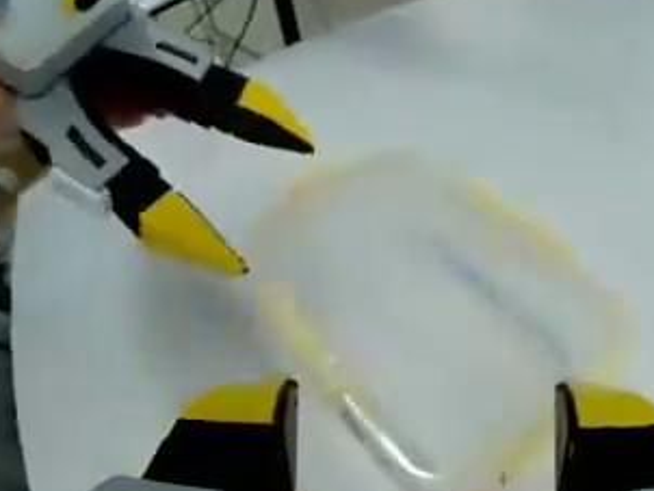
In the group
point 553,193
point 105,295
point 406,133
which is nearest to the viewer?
point 553,193

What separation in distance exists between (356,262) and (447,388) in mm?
107

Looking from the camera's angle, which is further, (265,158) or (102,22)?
(265,158)

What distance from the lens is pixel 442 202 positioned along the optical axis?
0.318 m

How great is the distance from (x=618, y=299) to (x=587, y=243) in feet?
0.157

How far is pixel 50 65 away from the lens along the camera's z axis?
17.1cm

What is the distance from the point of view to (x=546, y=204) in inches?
11.42

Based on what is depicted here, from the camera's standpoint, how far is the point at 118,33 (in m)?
0.206

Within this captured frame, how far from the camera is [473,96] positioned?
1.355 ft

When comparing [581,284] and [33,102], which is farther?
[581,284]

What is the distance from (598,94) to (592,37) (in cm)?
15.8

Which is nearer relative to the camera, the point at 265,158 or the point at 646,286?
the point at 646,286

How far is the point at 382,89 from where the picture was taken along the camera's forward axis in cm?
46.2

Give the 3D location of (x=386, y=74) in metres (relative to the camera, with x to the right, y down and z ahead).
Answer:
(0.064, -0.193, 0.490)

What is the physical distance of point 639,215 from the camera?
0.845ft

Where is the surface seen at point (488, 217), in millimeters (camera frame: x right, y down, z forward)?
(108, -18, 296)

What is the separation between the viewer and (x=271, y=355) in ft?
0.866

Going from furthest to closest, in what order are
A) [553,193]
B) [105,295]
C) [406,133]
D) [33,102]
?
[406,133], [105,295], [553,193], [33,102]

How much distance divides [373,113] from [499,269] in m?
0.228

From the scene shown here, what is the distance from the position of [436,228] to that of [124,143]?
0.203m

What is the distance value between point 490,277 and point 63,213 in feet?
1.430

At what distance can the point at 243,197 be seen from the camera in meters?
0.381

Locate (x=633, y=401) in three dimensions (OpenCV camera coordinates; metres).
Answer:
(0.065, 0.038, 0.081)
